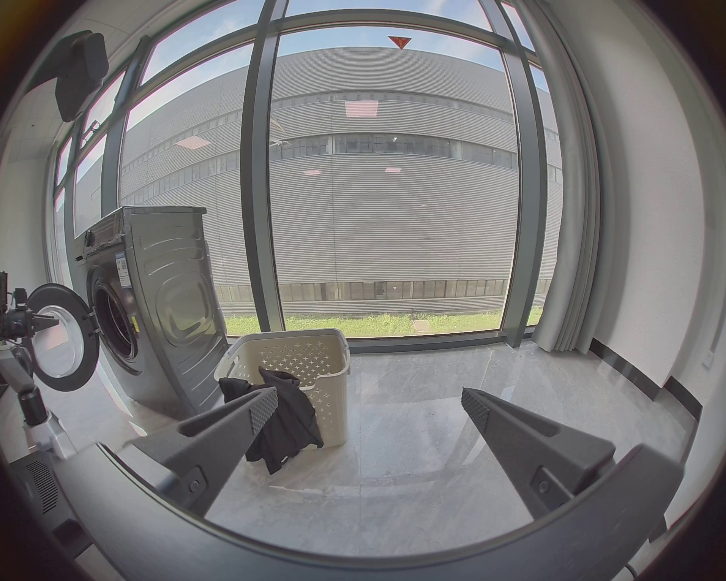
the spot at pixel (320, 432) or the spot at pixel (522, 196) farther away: the spot at pixel (522, 196)
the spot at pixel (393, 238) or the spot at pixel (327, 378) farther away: the spot at pixel (393, 238)
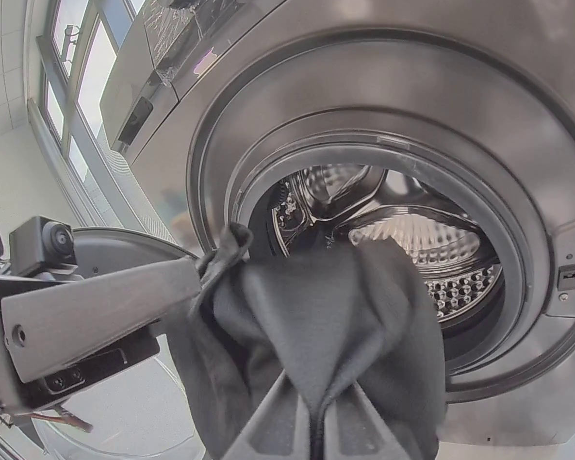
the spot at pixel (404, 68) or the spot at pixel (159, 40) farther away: the spot at pixel (159, 40)
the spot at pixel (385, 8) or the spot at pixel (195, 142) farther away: the spot at pixel (195, 142)
